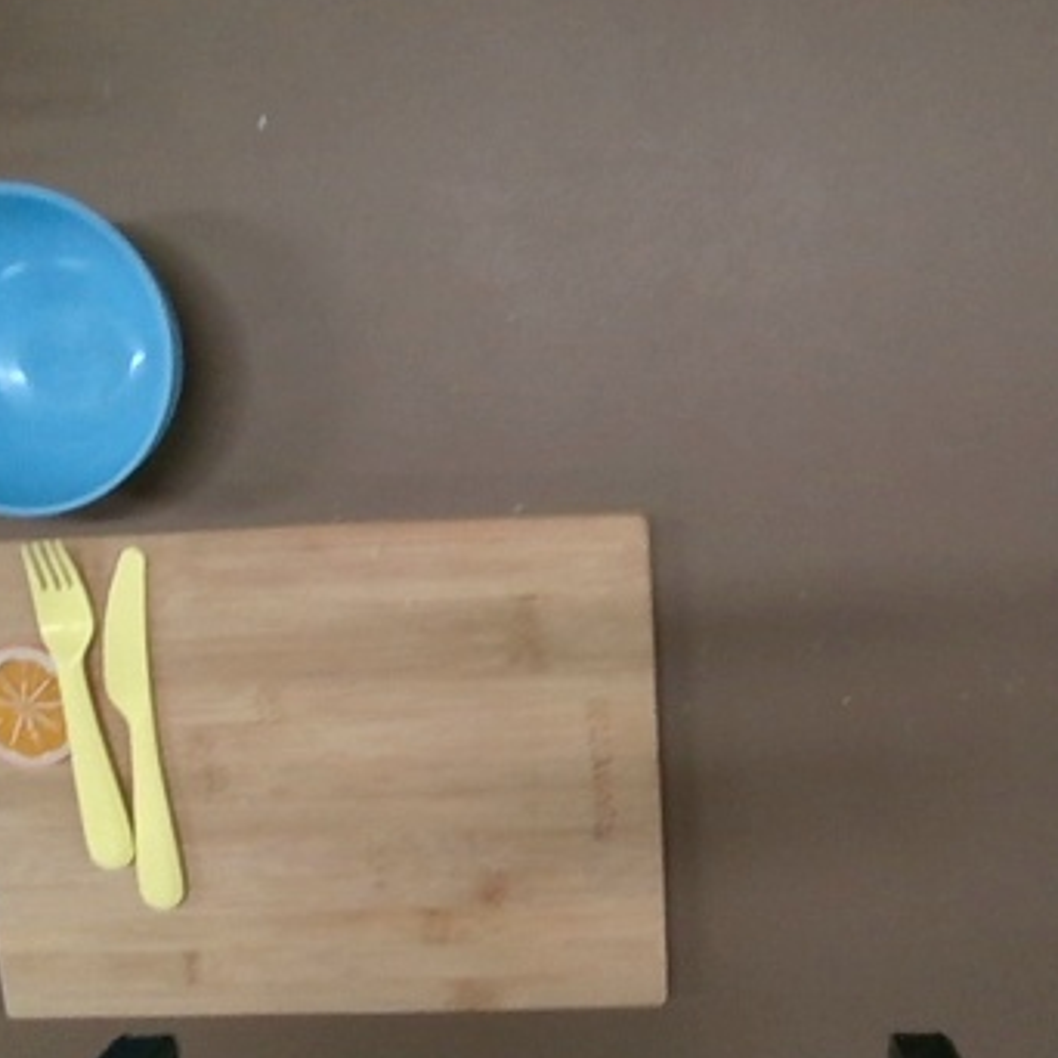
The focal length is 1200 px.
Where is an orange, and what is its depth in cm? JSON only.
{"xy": [17, 716], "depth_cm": 56.3}
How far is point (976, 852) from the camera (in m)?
0.57
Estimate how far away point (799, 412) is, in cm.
54.1
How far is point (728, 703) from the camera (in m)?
0.56
